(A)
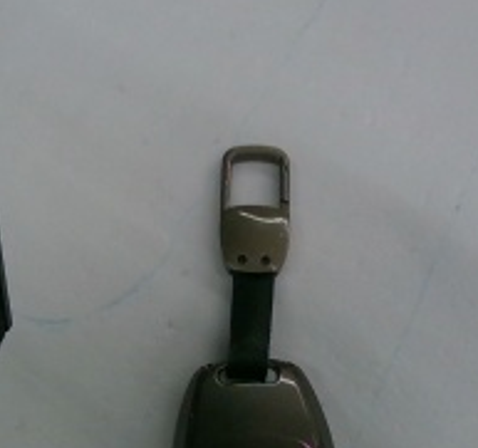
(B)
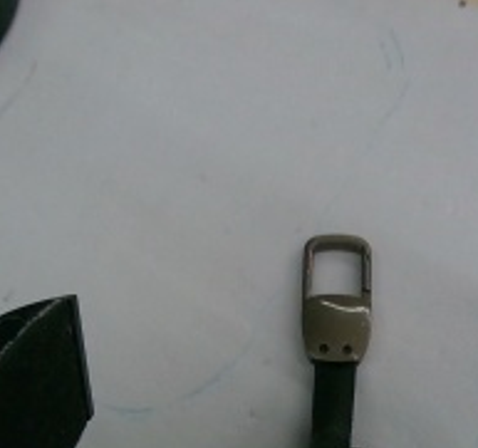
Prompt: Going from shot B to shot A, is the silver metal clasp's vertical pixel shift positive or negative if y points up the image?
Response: Positive.

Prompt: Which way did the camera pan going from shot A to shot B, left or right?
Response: Left.

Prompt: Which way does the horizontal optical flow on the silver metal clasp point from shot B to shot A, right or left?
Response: Left.

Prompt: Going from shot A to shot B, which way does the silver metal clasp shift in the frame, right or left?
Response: Right.

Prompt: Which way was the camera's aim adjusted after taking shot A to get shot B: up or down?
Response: Up.

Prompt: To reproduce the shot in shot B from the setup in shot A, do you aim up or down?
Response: Up.

